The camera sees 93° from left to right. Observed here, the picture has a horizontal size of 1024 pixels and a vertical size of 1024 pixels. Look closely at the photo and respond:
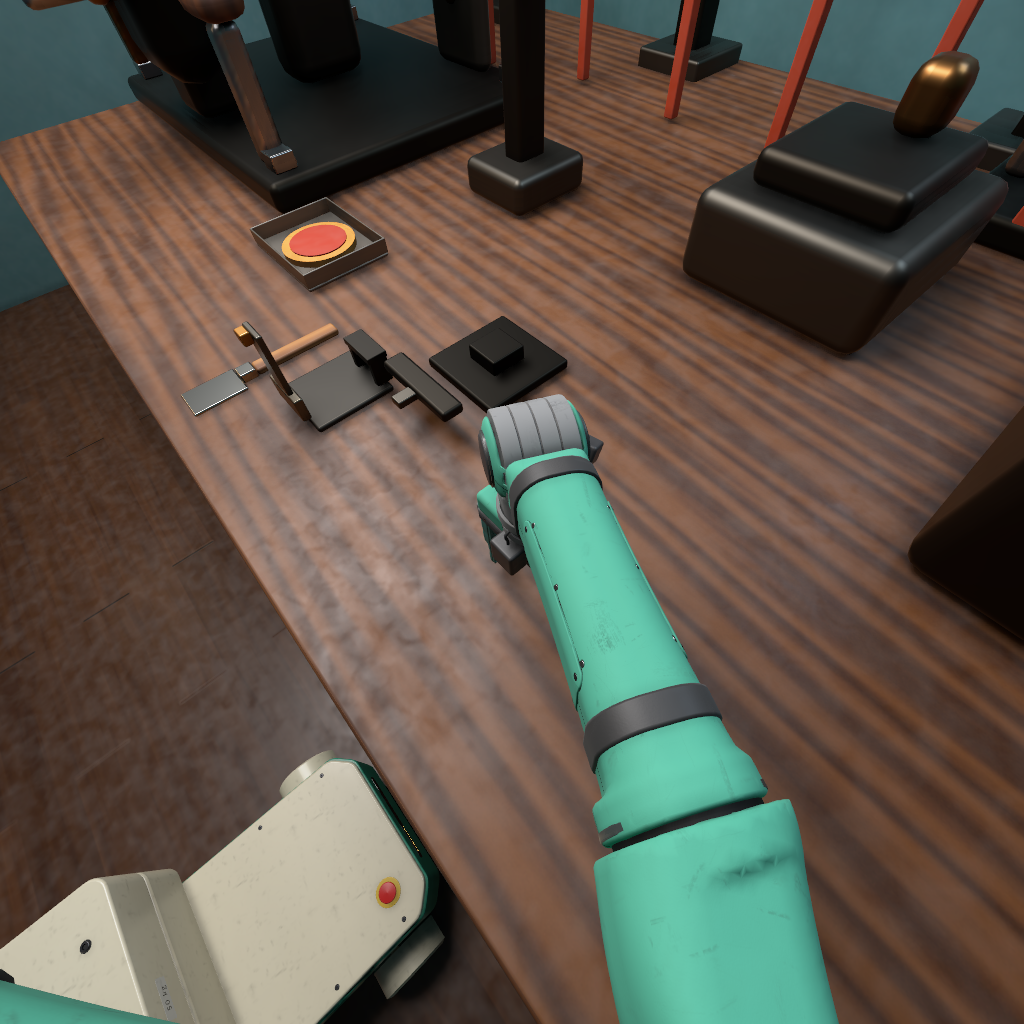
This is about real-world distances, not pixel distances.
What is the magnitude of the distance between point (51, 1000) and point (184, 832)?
54.88 inches

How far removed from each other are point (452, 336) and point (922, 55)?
8.030 ft

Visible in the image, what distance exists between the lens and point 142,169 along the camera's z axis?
4.555 ft

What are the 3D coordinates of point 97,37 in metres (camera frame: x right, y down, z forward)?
(-1.768, -2.024, 2.078)

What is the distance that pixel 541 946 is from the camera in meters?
0.455

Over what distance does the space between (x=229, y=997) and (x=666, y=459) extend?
1.207 meters

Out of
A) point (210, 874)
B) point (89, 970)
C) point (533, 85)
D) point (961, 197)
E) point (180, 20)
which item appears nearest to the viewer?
point (89, 970)

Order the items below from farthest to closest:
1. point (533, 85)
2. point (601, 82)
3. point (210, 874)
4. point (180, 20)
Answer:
point (601, 82) → point (180, 20) → point (533, 85) → point (210, 874)

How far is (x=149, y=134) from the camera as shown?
1521 mm

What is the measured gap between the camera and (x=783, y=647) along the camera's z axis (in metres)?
0.593

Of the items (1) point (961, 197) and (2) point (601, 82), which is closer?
(1) point (961, 197)

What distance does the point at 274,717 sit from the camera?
4.358ft

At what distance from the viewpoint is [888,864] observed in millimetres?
477

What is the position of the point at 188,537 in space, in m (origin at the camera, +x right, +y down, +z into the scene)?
(-1.097, 0.086, 1.652)

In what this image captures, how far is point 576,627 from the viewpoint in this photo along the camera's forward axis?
0.838 feet

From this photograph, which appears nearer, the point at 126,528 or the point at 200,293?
the point at 200,293

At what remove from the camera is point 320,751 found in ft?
4.192

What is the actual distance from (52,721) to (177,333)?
117.4cm

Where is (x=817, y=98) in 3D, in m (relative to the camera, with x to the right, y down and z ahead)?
(0.910, -1.232, 1.451)

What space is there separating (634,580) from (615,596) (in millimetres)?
17

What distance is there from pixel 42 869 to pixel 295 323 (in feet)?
4.675

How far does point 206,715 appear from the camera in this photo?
1.339 m

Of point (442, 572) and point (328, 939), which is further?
point (328, 939)
